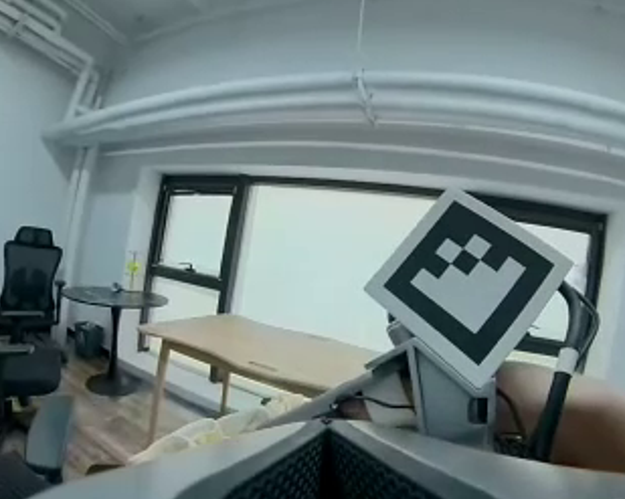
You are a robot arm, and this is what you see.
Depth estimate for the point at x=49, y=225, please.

around 2717 mm

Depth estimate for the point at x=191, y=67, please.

around 2504 mm

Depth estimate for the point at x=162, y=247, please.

around 2934 mm

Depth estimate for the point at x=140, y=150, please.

around 2717 mm

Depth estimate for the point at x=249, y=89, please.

around 1623 mm

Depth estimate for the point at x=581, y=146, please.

around 1389 mm

